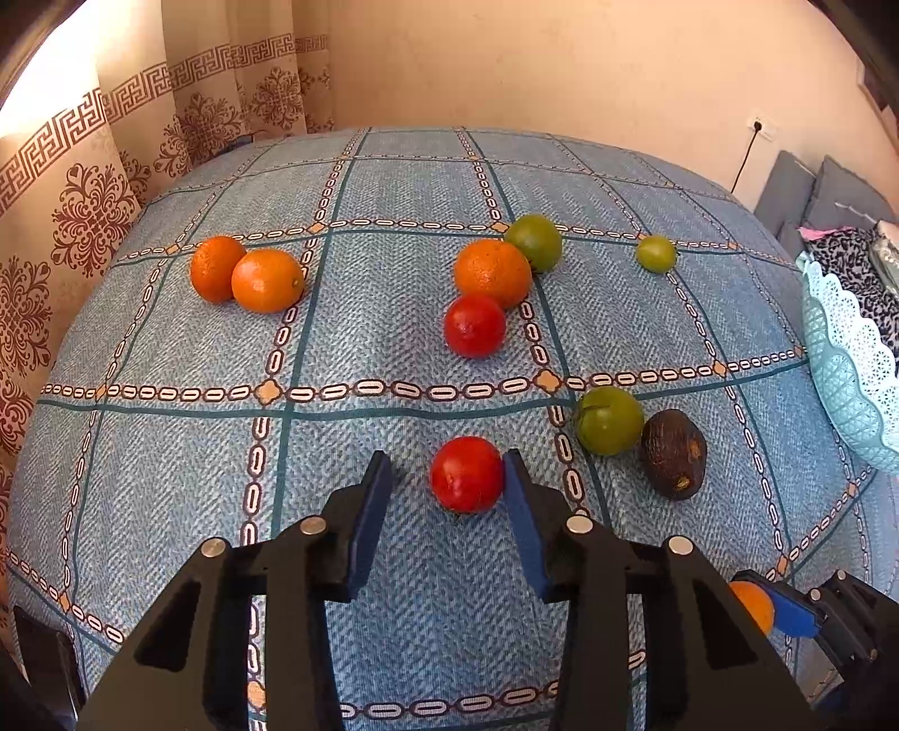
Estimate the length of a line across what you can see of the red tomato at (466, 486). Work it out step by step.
Actual size ≈ 2.7 cm
Endpoints: (466, 436), (466, 514)
Size in the image = 514 - 436 = 78 px
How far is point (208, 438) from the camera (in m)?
0.126
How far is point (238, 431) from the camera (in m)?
0.129
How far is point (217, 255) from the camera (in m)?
0.152
